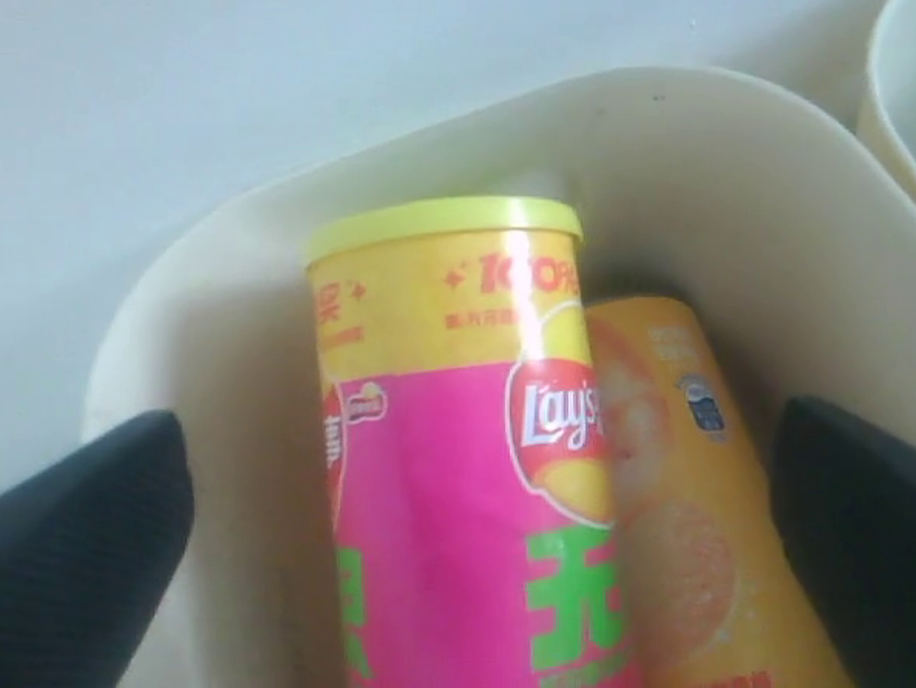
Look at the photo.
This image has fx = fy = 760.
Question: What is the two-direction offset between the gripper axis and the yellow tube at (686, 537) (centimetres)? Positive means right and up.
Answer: [5.1, -5.8]

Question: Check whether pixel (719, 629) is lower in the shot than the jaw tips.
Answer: yes

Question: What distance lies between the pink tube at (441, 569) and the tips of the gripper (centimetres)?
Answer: 4.1

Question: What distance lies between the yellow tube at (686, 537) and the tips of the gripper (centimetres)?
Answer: 9.9

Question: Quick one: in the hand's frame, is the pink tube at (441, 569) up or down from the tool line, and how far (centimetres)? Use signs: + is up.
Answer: -3.4

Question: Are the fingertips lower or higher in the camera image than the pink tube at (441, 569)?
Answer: higher

